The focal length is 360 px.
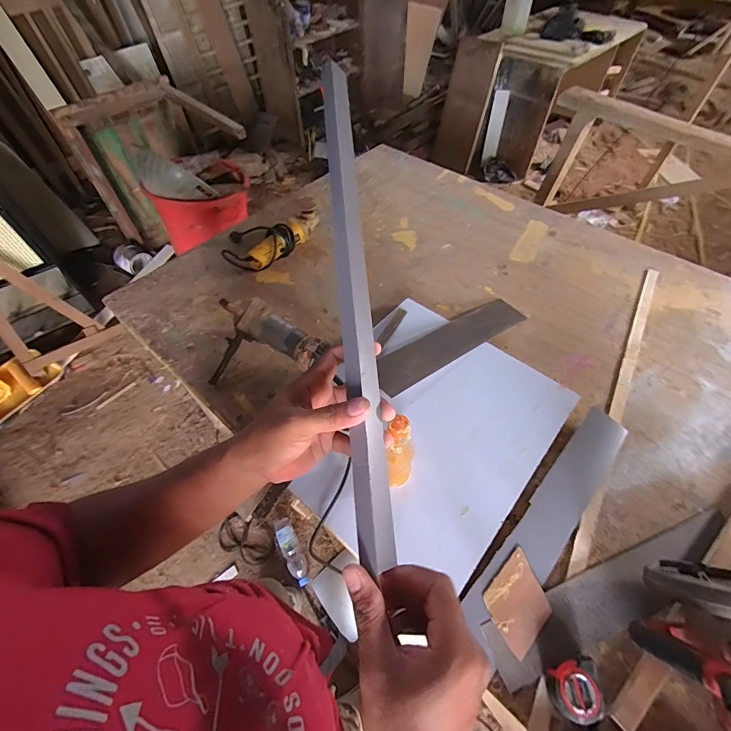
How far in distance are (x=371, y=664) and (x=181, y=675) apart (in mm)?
138

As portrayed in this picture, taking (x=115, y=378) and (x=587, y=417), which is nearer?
(x=587, y=417)

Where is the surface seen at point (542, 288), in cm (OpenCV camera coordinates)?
(49.0, -21.4, 100.7)

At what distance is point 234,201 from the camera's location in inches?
68.36

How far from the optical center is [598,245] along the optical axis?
3.596 feet

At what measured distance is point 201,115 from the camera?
201.9cm

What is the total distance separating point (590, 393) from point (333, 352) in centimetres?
69.2

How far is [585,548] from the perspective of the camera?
24.56 inches

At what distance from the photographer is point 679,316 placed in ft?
3.084

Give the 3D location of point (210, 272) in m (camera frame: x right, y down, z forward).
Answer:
(-0.457, -0.274, 1.068)

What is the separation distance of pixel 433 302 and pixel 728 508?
72.0 cm

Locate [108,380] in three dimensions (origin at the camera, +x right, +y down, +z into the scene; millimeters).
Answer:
(-1316, 77, 1862)

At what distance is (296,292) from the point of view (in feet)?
3.345

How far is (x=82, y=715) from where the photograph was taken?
194 mm

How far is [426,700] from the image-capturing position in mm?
228

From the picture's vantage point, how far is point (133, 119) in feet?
6.405

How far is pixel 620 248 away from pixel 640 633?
98.9 centimetres

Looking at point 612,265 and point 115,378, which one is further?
point 115,378

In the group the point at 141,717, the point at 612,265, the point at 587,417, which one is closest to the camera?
the point at 141,717

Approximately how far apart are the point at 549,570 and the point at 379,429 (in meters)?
0.479

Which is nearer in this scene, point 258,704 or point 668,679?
point 258,704

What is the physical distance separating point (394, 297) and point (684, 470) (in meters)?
0.719

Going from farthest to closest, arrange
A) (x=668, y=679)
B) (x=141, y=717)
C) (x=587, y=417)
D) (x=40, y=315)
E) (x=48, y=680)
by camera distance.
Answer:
1. (x=40, y=315)
2. (x=587, y=417)
3. (x=668, y=679)
4. (x=141, y=717)
5. (x=48, y=680)
